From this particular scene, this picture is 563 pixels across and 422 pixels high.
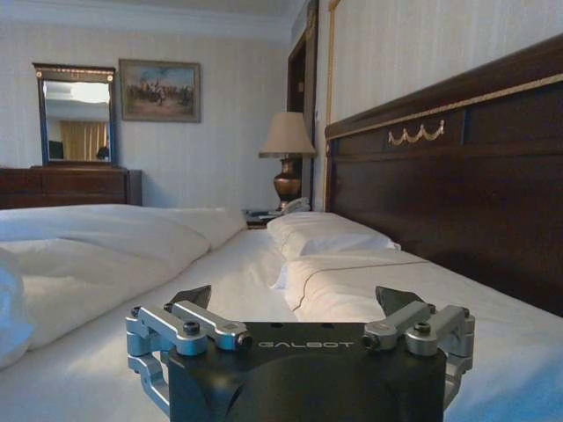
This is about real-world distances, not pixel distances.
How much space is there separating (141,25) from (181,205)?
1824 mm

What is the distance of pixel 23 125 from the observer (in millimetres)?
3320

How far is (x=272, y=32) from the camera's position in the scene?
3.548 metres

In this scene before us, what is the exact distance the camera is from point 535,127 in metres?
0.707

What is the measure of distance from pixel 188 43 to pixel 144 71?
1.720 ft

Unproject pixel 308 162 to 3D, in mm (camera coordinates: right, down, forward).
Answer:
(241, -401, 2726)

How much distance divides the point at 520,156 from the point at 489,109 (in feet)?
0.502

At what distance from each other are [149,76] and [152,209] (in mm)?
2811

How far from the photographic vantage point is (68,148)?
3394mm

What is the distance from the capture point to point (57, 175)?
3.016 meters

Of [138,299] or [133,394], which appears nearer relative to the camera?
[133,394]

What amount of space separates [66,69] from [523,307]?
12.882ft

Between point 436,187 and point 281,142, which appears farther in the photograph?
point 281,142

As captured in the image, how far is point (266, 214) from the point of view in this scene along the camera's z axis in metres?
2.363

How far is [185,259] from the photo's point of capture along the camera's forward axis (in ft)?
3.787

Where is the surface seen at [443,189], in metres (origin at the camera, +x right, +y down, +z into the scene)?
(0.487, -0.069, 1.006)

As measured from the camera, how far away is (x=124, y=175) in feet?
10.170

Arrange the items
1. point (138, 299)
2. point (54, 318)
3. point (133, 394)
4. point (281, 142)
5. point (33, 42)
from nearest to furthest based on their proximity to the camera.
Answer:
point (133, 394)
point (54, 318)
point (138, 299)
point (281, 142)
point (33, 42)

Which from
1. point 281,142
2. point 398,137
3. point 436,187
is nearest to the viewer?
point 436,187

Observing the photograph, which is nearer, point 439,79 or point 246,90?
point 439,79

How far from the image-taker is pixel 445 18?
1.053 m

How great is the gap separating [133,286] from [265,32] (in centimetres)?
337.0

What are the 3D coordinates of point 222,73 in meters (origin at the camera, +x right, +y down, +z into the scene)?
(-0.572, -1.438, 3.537)
